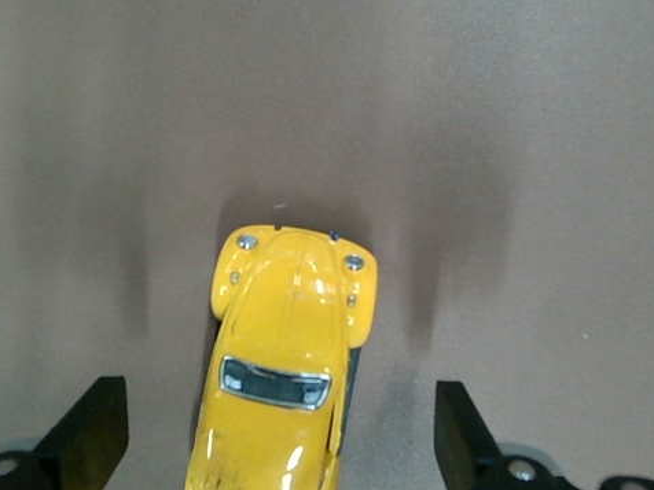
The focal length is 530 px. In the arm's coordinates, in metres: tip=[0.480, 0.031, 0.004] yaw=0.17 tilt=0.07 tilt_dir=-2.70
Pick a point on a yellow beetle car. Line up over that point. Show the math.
Yellow beetle car: pixel (280, 387)
Going straight down, the gripper lands at: (285, 391)
Error right in the picture: about 0.001 m
Error up in the picture: about 0.011 m
Picture right, in the arm's axes = (cos(yaw), sin(yaw)) = (cos(0.17), sin(0.17)) = (0.986, 0.169)
Picture up, in the arm's axes = (-sin(yaw), cos(yaw)) = (-0.169, 0.986)
Move = error right * picture right + error up * picture up = 0.001 * (0.986, 0.169) + 0.011 * (-0.169, 0.986) = (-0.001, 0.011) m
Goal = tip + move = (0.480, 0.031) + (-0.001, 0.011) = (0.479, 0.042) m
Distance to move = sqrt((-0.001)^2 + 0.011^2) = 0.011 m
Lined up already (within 0.02 m)? 0.011 < 0.02, so yes
